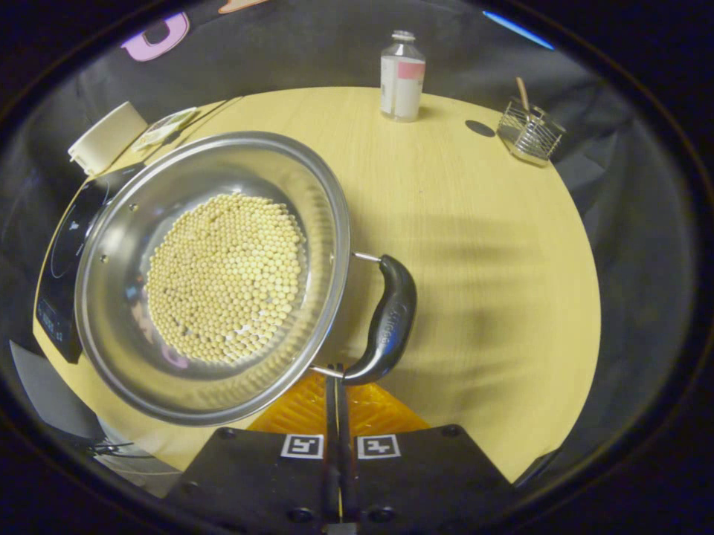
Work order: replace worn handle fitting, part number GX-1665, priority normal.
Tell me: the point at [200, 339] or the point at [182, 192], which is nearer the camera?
That would be the point at [200, 339].
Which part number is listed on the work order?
GX-1665
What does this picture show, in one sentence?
A gripper is at the handle of a metal pan of small pale yellow balls on a wooden table, with a bottle and a small wire basket further back.
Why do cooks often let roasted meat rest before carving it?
Resting helps the meat keep more of its juices when it is cut.
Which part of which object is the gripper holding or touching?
The pan's handle
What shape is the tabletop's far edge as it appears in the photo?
Curved
